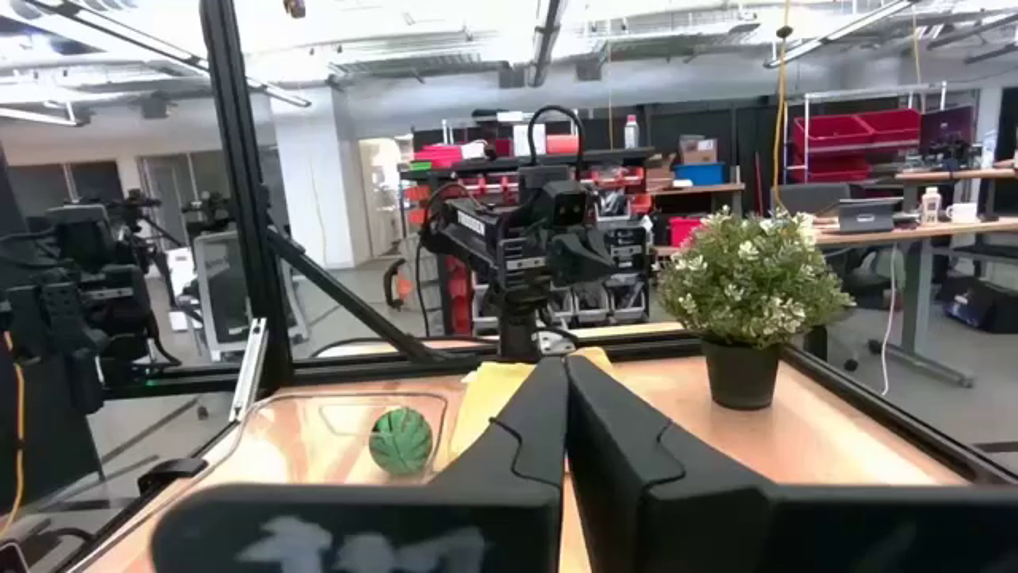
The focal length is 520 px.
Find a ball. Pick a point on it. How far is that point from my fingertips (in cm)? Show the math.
Where the fingertips would meet: at (561, 376), depth ≈ 10.9 cm
Ball: at (401, 432), depth ≈ 47.8 cm
Forward = object depth - fingertip depth = 47.8 - 10.9 = 36.9 cm
Right of the fingertips ≈ -11.2 cm
Down from the fingertips ≈ 11.5 cm
Distance = √(forward² + right² + down²) = √(36.9² + (-11.2)² + 11.5²) = 40.2 cm
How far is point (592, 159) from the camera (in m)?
2.16
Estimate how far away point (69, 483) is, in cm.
209.7
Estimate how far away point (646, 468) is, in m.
0.06
